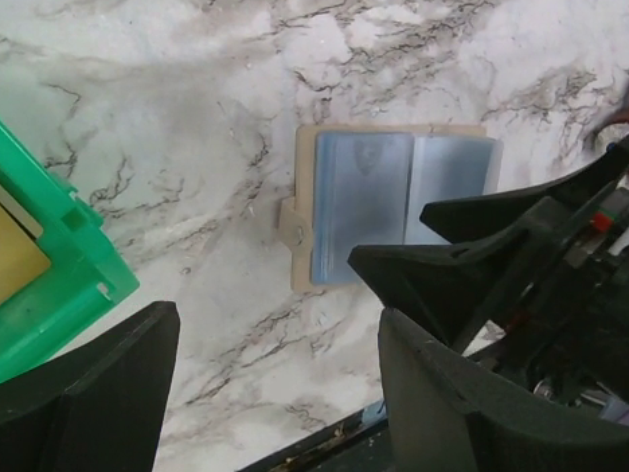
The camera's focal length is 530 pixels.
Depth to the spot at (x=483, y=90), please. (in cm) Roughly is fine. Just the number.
38
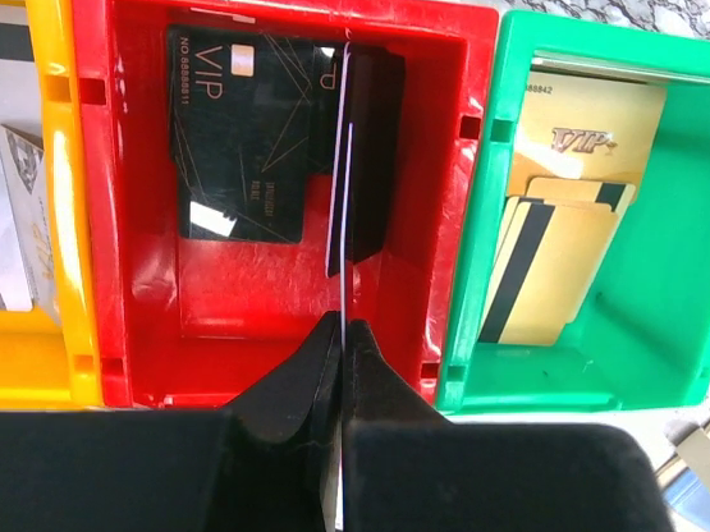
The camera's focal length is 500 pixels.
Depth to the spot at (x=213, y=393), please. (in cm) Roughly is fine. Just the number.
22
